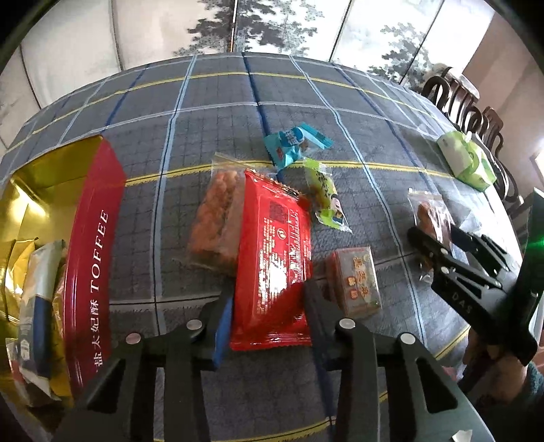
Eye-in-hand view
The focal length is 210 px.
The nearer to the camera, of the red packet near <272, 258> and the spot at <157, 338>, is the spot at <157, 338>.
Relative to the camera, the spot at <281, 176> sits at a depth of 0.180 metres.
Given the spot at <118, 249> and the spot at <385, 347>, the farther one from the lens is the spot at <118, 249>.
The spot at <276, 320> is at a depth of 0.103 metres.
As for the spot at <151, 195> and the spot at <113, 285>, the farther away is the spot at <151, 195>.
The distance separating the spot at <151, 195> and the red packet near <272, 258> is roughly 0.117 metres.
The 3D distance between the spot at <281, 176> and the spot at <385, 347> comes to 0.153 metres.
